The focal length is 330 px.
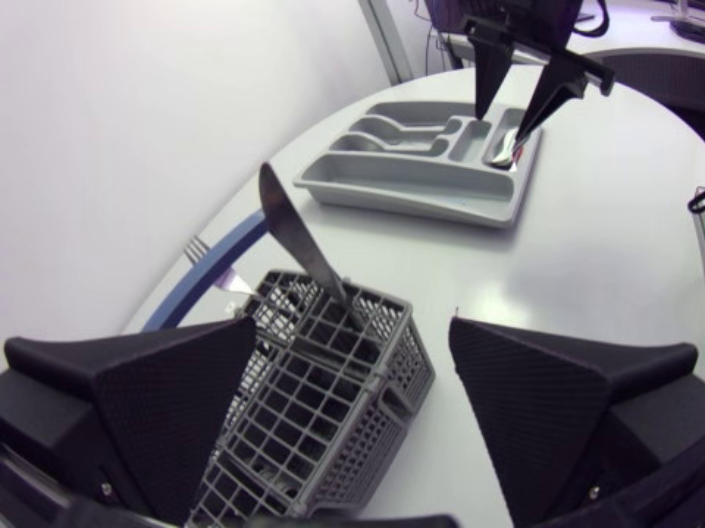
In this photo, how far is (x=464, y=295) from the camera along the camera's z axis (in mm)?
347

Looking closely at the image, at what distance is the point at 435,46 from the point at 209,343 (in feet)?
5.26

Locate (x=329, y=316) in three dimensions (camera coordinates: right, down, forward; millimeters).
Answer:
(-17, 39, 243)

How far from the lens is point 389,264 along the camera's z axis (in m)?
0.42

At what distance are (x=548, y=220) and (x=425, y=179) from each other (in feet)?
0.64

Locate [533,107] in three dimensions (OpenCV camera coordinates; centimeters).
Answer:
(15.9, -13.3, 23.6)

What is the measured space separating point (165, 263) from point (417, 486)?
64.6 cm

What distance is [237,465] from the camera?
0.19m

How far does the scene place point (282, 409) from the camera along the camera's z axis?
0.687 feet

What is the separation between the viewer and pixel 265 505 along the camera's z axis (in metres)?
0.16

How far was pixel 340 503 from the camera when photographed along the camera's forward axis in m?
0.20

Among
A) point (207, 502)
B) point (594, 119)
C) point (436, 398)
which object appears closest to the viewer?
point (207, 502)

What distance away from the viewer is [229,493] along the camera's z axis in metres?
0.17

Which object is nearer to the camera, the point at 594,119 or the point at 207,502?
the point at 207,502

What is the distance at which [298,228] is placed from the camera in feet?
0.62

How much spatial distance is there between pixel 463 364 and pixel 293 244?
126mm

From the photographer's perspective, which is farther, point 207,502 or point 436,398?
point 436,398

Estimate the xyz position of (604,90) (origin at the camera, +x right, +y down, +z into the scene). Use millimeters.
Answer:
(208, -137, 186)

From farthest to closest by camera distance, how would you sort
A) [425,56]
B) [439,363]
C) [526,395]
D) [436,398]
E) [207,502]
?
1. [425,56]
2. [439,363]
3. [436,398]
4. [207,502]
5. [526,395]

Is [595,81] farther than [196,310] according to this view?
No

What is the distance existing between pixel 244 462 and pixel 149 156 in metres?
0.62

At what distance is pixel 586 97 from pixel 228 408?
0.74 meters

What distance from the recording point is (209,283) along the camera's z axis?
0.554ft
